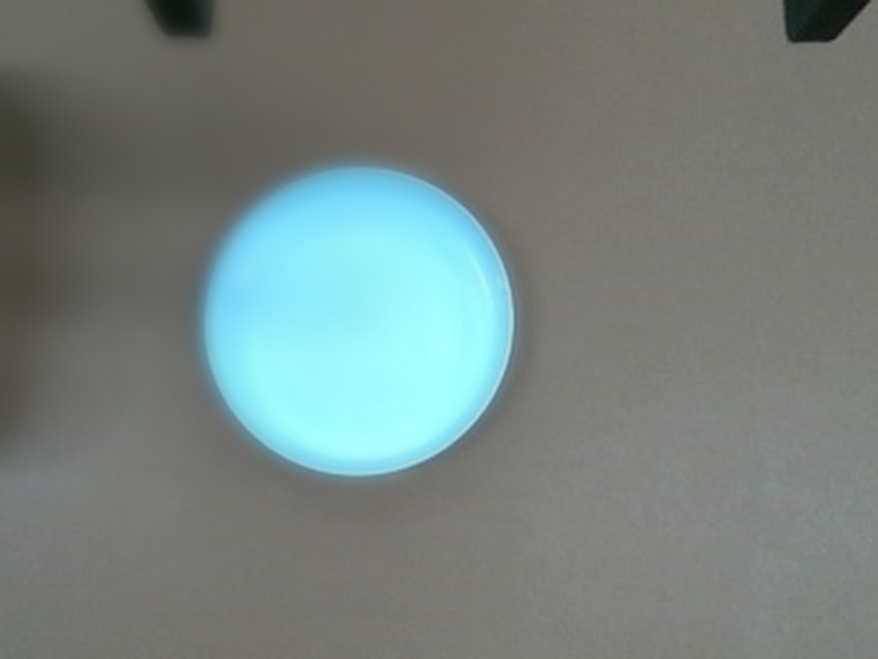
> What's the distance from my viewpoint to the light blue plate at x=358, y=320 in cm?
59.5 centimetres
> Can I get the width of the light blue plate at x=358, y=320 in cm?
18.7 centimetres
